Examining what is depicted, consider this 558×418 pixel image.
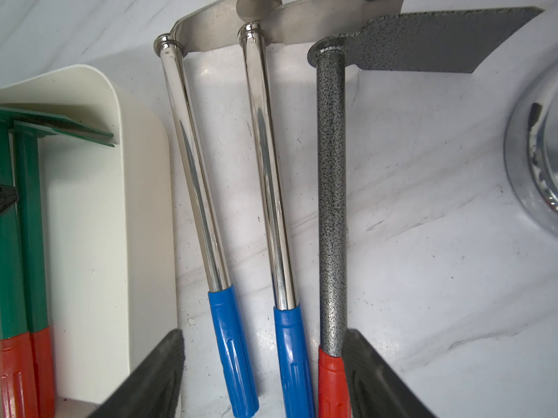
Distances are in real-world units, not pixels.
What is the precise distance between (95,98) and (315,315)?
308 millimetres

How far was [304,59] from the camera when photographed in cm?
23.1

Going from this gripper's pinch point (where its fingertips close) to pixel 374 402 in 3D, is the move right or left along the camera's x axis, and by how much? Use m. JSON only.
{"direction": "right", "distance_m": 0.035}

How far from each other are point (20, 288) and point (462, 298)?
0.45m

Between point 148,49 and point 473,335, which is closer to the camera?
point 473,335

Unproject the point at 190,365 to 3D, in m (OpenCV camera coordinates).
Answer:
(-0.096, 0.157, 0.246)

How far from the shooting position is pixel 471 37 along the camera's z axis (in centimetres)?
16.1

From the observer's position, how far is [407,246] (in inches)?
8.27

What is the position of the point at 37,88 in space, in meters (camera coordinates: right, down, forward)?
(-0.235, -0.109, 0.212)

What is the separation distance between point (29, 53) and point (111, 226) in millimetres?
275

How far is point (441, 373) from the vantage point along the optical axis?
20.2cm

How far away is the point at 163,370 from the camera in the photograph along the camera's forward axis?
0.07 metres

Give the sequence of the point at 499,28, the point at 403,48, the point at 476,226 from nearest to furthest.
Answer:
the point at 499,28 → the point at 403,48 → the point at 476,226

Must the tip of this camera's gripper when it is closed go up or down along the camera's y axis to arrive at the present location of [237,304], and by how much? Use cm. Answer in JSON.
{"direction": "down", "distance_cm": 3.7}

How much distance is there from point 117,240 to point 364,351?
11.27 inches

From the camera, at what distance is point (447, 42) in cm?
16.8

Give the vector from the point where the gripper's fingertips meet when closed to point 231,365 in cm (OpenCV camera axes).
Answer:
(-4.0, 8.6, 12.2)

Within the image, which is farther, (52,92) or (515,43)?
(52,92)

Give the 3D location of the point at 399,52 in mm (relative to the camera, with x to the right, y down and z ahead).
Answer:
(90, -111, 184)

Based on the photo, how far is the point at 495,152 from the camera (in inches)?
7.87

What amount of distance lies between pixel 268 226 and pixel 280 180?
41mm

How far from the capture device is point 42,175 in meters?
0.29

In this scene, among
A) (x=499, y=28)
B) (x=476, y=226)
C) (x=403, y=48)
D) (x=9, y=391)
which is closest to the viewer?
(x=499, y=28)

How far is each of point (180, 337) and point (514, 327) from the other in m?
0.25

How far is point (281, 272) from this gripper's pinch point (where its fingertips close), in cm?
11.6

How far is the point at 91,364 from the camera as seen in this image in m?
0.27
